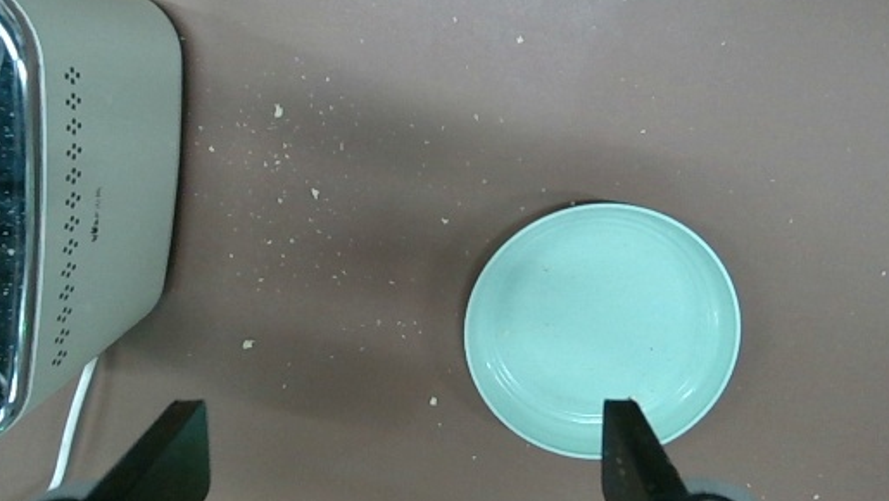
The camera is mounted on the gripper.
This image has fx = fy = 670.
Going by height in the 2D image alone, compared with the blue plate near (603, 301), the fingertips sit lower.
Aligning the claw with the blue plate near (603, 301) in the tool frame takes 0.125 m right and 0.072 m down.
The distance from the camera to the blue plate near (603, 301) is 0.500 m.
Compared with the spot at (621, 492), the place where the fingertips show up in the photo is higher.
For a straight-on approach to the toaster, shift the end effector 0.185 m left and 0.087 m up.
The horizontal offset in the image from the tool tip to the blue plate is 0.125 m right.
